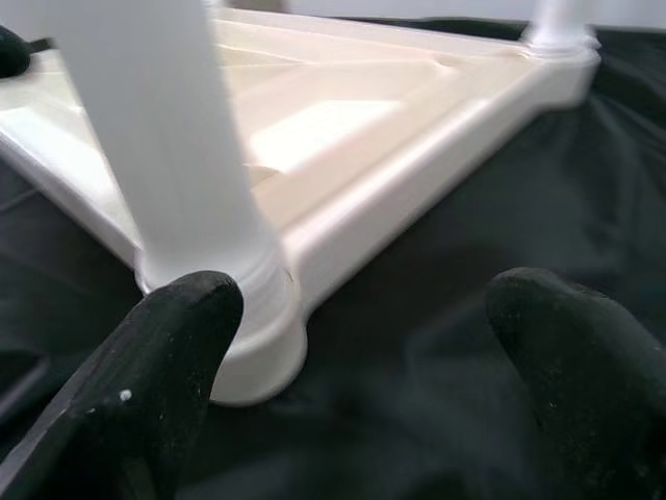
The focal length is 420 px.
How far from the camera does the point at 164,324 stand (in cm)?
6.9

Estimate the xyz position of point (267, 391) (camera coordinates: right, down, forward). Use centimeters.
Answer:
(-2.3, 5.2, 15.1)

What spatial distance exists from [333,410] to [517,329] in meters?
0.082

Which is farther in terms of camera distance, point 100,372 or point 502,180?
point 502,180

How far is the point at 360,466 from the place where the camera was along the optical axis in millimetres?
132

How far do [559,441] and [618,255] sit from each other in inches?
7.26

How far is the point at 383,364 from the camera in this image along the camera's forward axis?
0.531ft

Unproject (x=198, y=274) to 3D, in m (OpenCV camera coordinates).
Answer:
(-0.030, 0.007, 0.095)

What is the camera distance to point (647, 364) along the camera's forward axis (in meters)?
0.060

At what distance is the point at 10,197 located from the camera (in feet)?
0.961

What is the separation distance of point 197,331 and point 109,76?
59mm

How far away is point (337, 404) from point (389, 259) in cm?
7.8

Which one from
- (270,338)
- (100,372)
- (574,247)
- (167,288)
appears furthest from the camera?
(574,247)

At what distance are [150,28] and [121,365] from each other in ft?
0.226

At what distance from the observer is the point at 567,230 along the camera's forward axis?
0.777 feet

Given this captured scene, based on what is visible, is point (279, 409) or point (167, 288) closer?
point (167, 288)

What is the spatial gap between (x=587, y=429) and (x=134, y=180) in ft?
0.357

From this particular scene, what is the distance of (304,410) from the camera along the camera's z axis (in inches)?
5.83

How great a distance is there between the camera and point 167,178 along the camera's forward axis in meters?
0.105

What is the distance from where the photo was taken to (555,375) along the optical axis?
7.5 cm

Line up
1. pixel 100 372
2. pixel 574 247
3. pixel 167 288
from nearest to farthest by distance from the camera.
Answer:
pixel 100 372 → pixel 167 288 → pixel 574 247

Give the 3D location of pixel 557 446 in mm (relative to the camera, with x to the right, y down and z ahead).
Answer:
(40, 36, 75)
